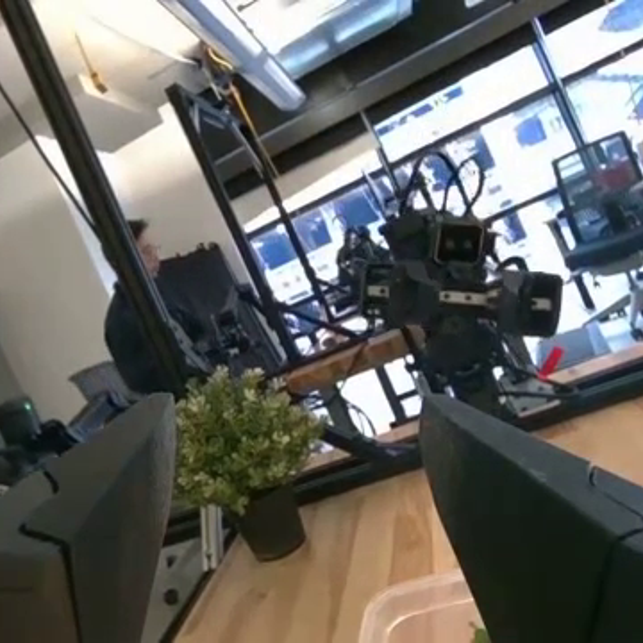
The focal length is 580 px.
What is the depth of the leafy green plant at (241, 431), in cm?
63.0
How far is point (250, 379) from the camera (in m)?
0.680
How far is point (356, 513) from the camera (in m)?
0.701
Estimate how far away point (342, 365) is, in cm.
184.8
